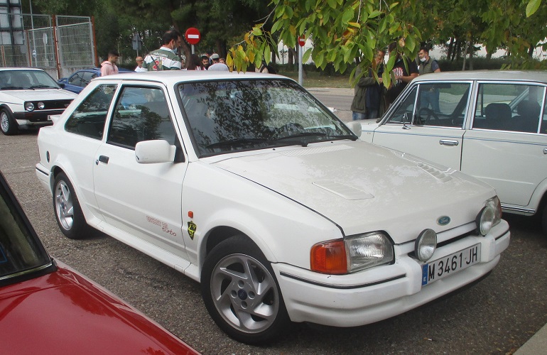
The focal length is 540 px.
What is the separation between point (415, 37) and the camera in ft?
12.7

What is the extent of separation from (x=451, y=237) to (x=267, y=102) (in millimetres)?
1747

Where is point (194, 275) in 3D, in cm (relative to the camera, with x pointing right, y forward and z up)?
(-53, 358, -65)

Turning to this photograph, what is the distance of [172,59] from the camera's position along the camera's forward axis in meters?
8.79

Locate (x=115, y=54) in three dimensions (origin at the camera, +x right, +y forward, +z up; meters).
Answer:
(-3.59, 12.27, 2.80)

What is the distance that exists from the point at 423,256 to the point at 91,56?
68.8ft

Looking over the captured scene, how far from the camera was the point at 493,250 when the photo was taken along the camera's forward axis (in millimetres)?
3387

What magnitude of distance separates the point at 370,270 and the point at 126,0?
3375cm

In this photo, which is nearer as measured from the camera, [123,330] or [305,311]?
[123,330]

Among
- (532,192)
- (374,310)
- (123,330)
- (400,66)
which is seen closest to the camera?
(123,330)

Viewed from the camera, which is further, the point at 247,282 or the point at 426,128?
the point at 426,128

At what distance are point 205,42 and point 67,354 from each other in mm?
51899

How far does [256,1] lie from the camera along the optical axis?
86.9 feet

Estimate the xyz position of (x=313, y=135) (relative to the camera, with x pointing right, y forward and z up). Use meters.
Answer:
(0.31, 4.17, 0.32)

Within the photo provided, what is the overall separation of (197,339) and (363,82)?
600 cm

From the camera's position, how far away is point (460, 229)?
3.28 meters

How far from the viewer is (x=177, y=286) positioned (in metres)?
4.22

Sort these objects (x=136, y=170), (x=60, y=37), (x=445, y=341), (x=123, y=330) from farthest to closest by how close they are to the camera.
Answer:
(x=60, y=37) > (x=136, y=170) > (x=445, y=341) > (x=123, y=330)

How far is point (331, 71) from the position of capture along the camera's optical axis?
48.3 metres

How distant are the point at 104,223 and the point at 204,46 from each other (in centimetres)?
5210

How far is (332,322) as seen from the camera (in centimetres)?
286

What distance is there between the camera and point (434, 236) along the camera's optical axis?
305cm

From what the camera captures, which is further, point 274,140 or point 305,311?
point 274,140
